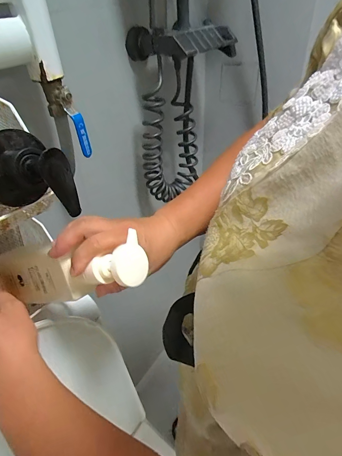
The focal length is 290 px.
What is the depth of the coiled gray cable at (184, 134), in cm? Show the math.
Opposite edges: (161, 56), (160, 201)
Actual span: about 33.4 cm
Span in the image = sqrt((161 - 160)^2 + (201 - 56)^2) = 145 px
Depth = focal length * actual span / span in the image = 290 * 33.4 / 145 = 66.8 cm
